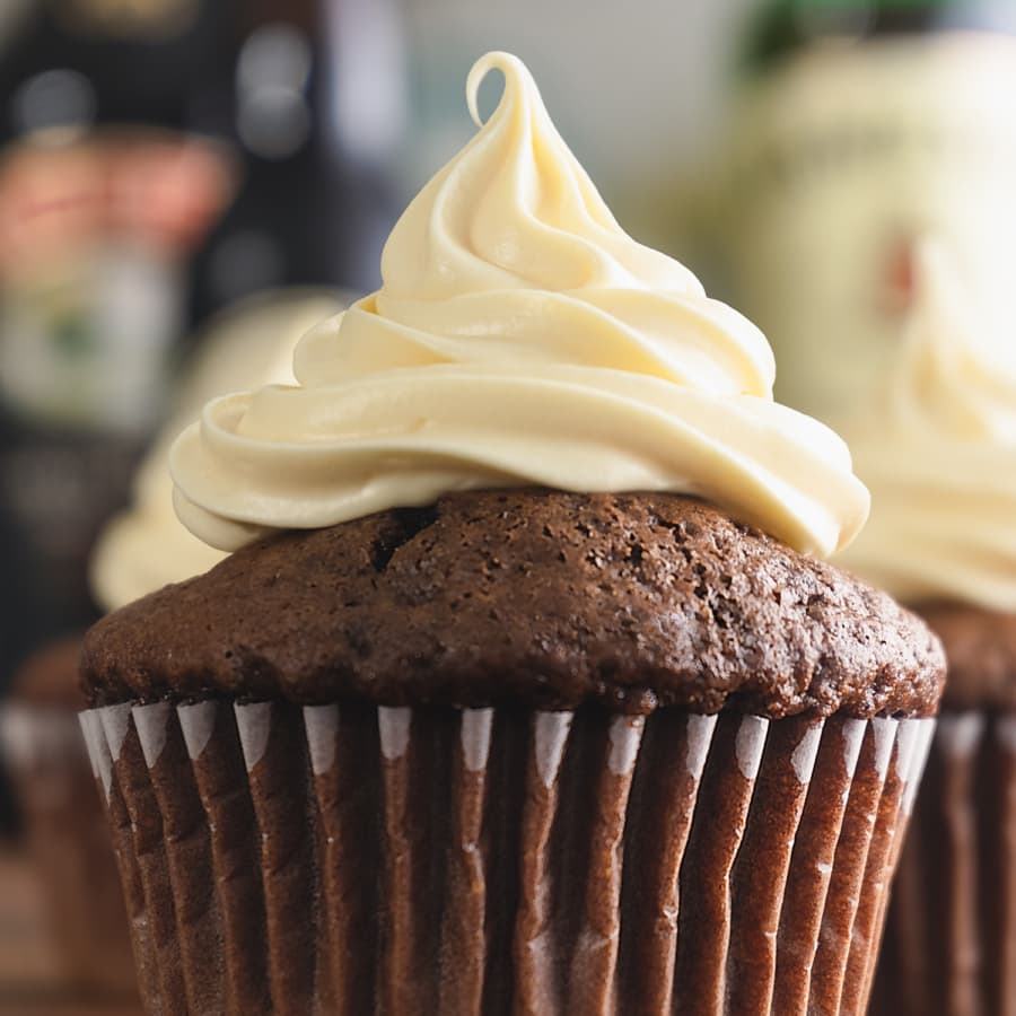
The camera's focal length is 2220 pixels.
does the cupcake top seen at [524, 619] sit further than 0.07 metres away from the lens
yes
